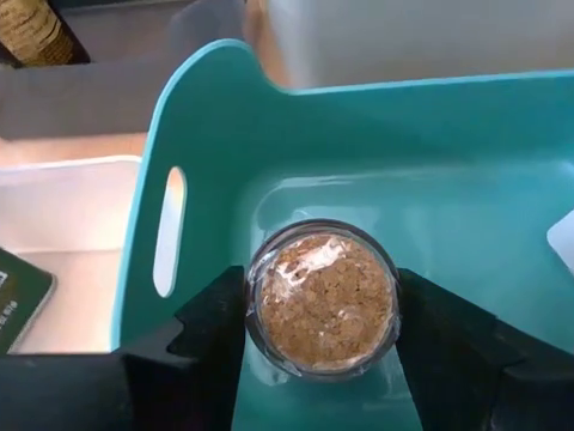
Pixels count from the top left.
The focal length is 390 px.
1. the spot at x=322, y=297 vs the teal tray at x=508, y=156, which is further away
Reply in plain English.
That would be the teal tray at x=508, y=156.
2. In this picture, how far from the camera is the spot at x=359, y=340? Reply in plain English.
Somewhere near 4 inches.
3. The spot at x=274, y=259 or the spot at x=53, y=258, which one's closer? Reply in plain English.
The spot at x=274, y=259 is closer.
4. What is the distance between the teal tray at x=508, y=156 and the spot at x=53, y=258, measured point to point? Reply in plain English.
Straight line: 9 inches.
5. 10 inches: is the spot at x=91, y=223 farther than that from the camera?
Nope
